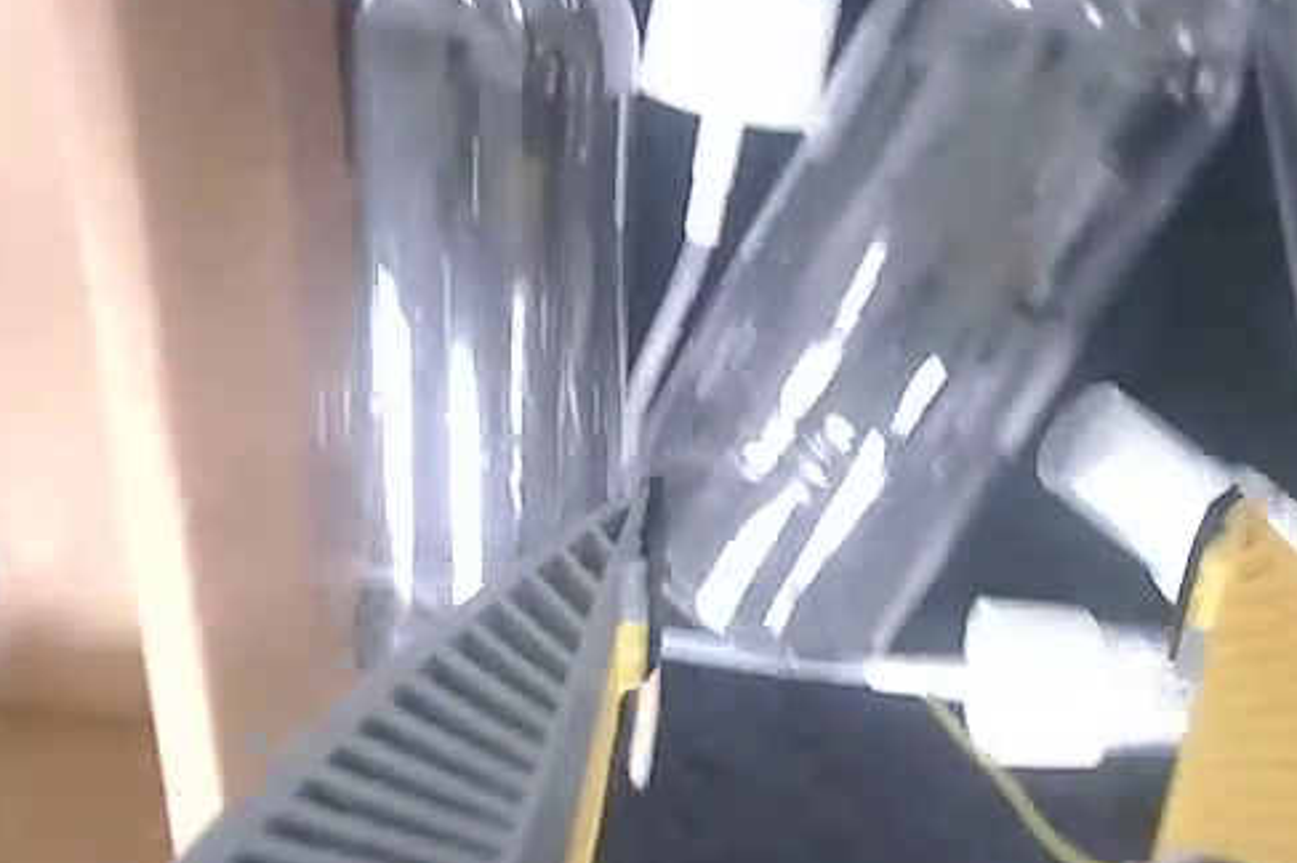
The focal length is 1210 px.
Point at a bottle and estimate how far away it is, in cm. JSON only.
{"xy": [456, 17], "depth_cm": 14.2}
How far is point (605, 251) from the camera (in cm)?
16.3
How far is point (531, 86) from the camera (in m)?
0.147
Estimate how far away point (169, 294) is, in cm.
13.1
